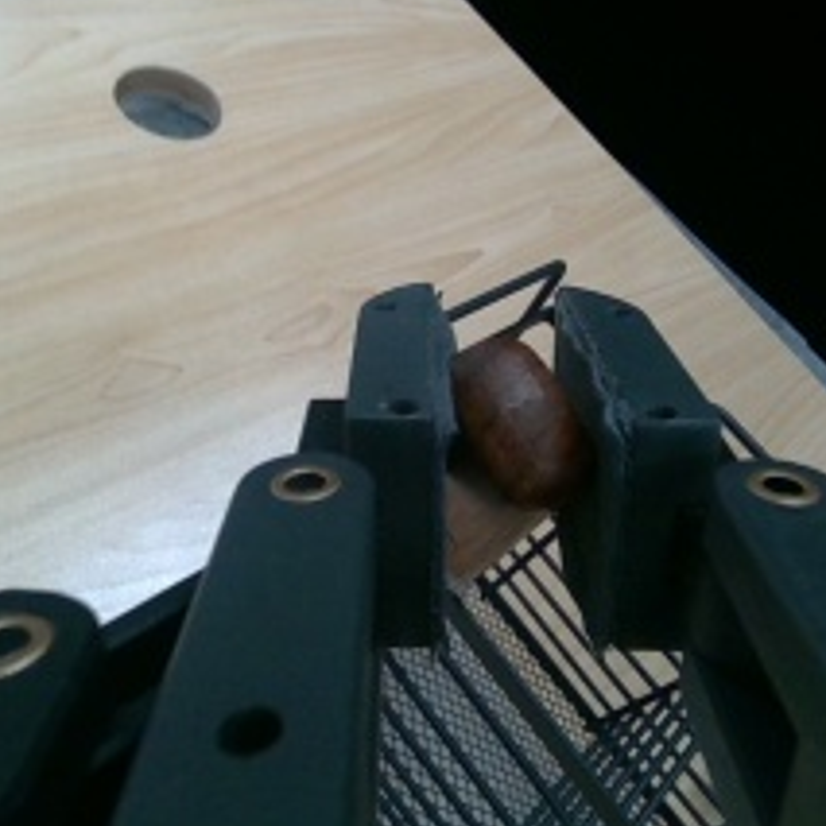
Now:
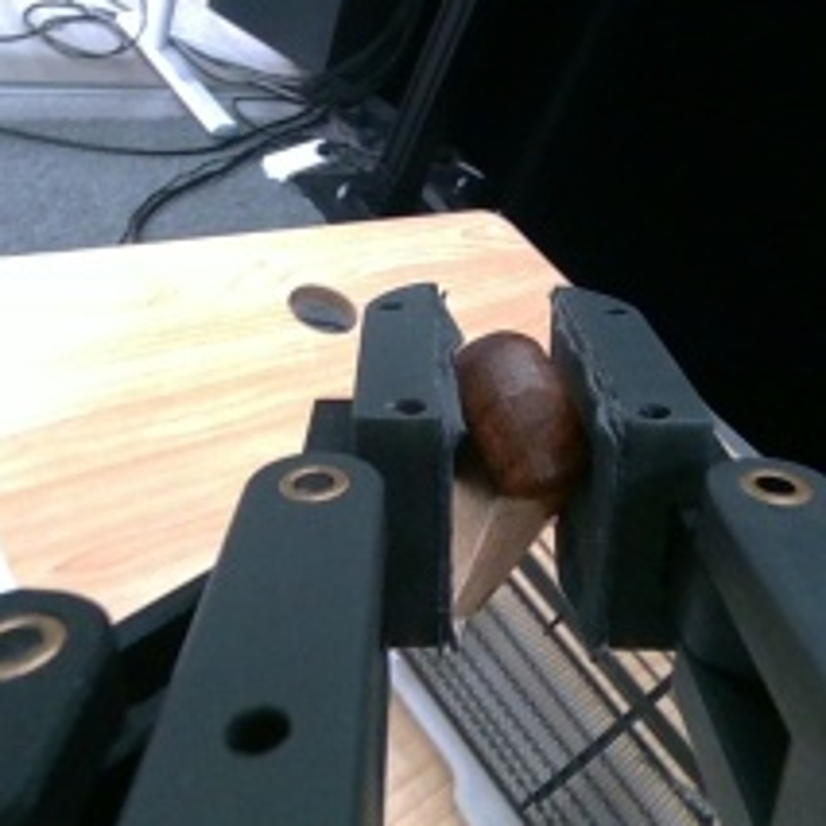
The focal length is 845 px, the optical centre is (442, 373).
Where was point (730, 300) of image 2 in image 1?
[715, 99]
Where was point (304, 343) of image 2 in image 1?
[138, 154]
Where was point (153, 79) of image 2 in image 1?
out of view
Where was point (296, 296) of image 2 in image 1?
[129, 84]
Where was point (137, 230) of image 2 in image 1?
hidden
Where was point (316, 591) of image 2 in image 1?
on the gripper
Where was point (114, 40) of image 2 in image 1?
out of view
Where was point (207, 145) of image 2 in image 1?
out of view
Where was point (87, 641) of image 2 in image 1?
on the gripper
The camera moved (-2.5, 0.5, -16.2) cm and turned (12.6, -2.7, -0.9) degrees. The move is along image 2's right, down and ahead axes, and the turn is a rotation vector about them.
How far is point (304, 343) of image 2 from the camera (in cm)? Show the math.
Match in image 1: (138, 154)
Lens distortion: small
With the camera's turn undone = (138, 154) rotated by (-12.6, 2.7, 0.9) degrees = (193, 342)
Shift in x = 193 − 304 = -111 px
Pixels from centre = 193 − 442 = -249 px
Depth = (focal length × move right − pixels from centre × move ahead) / shift = (845 × (-2.5) − (-249) × (-16.2)) / (-111) = (-2112.5 − 4033.8) / (-111) = -6146.3 / (-111) = 55.4 cm
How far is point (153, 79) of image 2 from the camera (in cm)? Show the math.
Match in image 1: out of view, so can't triangulate
Depth by eye ≈ 198.7 cm
